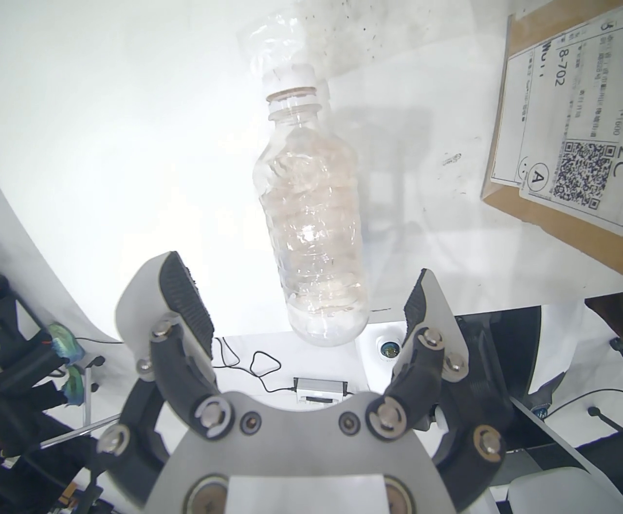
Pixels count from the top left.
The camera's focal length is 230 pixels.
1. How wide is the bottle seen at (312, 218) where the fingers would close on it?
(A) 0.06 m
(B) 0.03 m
A
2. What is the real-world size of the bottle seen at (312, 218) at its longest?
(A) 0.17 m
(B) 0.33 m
A
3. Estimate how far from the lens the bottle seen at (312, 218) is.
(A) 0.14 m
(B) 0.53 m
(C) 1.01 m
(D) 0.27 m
A
